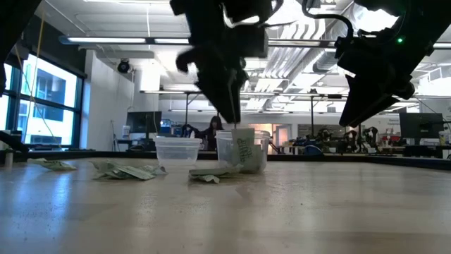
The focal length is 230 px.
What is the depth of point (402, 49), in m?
0.306
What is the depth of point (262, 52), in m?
0.341
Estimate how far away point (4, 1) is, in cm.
36.5
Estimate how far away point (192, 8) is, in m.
0.346
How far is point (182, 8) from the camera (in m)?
0.374
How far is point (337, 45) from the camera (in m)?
0.353
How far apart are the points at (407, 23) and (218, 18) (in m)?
0.257
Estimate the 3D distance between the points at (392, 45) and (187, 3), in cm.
29.8
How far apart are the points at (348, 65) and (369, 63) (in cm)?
2.4
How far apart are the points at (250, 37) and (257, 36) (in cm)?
1.0
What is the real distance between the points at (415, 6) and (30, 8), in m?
0.577
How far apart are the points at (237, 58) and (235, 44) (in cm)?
4.7
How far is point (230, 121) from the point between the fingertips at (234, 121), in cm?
2.1
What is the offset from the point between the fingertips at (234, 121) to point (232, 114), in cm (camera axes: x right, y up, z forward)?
-0.4, 1.0, -2.3
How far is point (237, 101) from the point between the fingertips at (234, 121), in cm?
3.8
